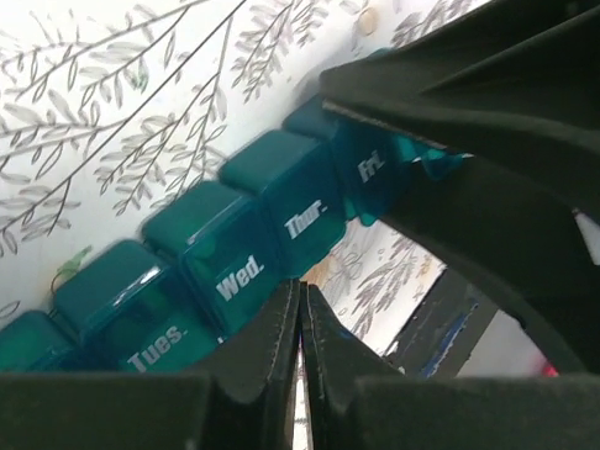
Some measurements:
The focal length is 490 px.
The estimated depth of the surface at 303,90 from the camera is 163 millimeters.
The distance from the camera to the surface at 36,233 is 116 millimeters.
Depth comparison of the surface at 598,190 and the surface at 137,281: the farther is the surface at 137,281.
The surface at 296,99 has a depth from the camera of 162 millimeters.
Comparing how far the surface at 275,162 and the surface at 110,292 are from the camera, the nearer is the surface at 110,292.
